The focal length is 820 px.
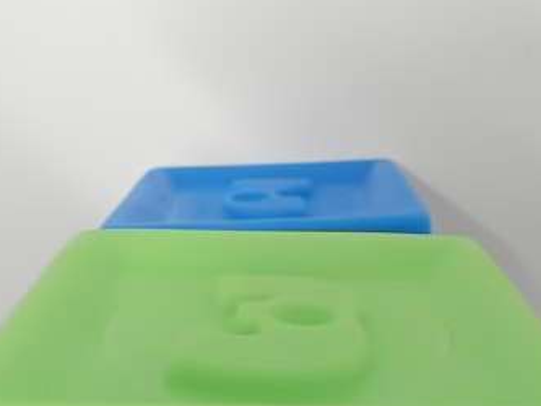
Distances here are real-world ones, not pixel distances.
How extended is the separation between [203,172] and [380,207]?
4.9 cm

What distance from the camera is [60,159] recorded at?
0.595 ft

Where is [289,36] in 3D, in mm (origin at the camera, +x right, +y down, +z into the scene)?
(4, -35, 175)

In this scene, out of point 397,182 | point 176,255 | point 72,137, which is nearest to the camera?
point 176,255

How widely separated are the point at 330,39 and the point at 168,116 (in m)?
0.038

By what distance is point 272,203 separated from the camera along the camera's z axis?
14.7 cm

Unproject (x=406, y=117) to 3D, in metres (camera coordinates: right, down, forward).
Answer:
(0.029, -0.018, 0.178)

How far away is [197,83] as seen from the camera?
0.582 ft

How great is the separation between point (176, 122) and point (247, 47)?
22 millimetres

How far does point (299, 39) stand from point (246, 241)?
0.077 metres

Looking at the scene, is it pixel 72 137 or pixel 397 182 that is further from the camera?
pixel 72 137

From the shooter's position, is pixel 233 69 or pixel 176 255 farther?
pixel 233 69

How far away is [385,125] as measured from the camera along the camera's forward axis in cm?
17.8

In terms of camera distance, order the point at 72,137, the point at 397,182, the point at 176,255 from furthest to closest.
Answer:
the point at 72,137
the point at 397,182
the point at 176,255

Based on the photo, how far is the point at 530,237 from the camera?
18.2 centimetres

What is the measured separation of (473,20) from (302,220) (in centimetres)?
6.4

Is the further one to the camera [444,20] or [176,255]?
[444,20]

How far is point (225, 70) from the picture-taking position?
17.7cm

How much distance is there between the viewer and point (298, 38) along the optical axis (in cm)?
17.5

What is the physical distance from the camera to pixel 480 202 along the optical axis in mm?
181

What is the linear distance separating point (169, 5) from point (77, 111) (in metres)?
0.030

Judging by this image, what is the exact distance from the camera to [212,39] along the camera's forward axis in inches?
6.91

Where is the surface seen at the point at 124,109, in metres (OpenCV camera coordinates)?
(-0.031, -0.020, 0.179)
